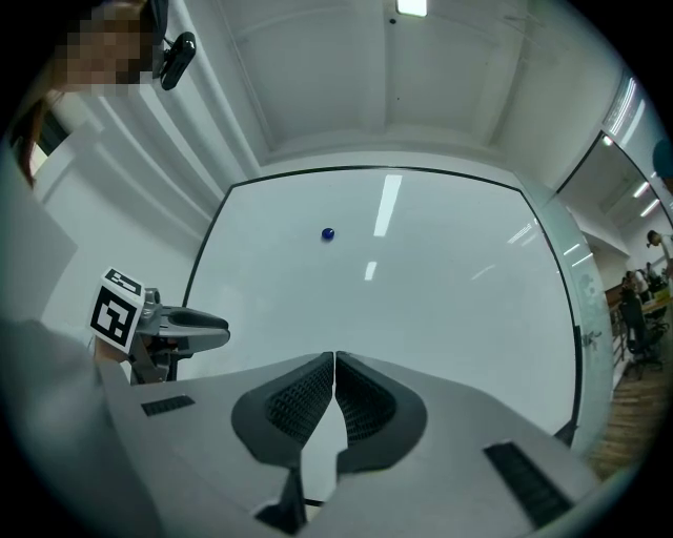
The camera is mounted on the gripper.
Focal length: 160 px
* **point [343, 266] distance from viewpoint:** 33.4 cm
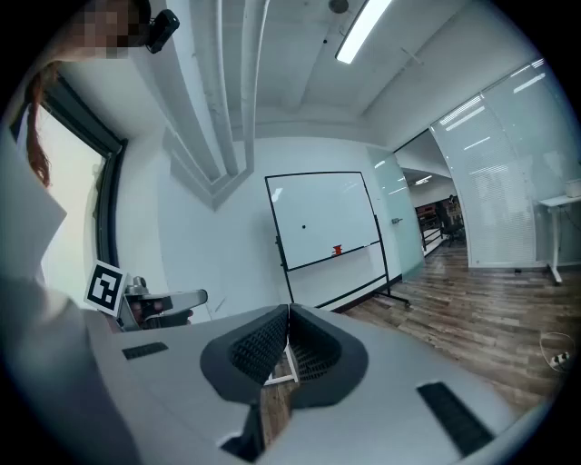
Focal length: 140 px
* **point [225, 277] distance from viewpoint:** 134.4 cm
